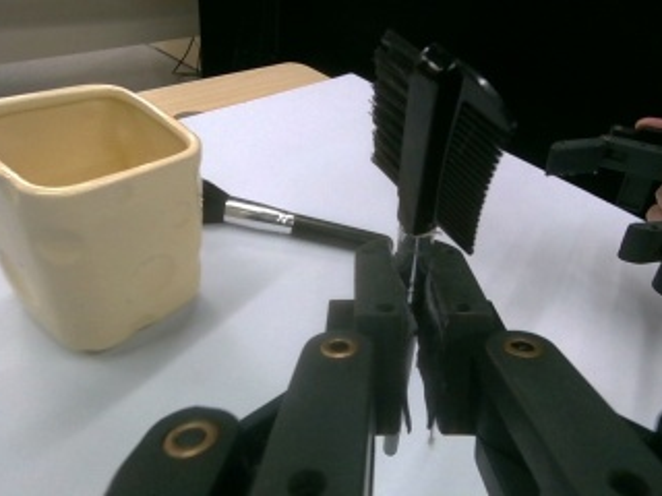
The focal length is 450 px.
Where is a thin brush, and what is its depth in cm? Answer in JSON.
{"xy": [226, 209], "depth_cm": 32.7}
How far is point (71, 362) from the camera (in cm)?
23.1
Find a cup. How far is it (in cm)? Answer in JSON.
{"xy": [83, 160], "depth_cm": 24.6}
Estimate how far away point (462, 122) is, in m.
0.080
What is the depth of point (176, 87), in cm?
52.5
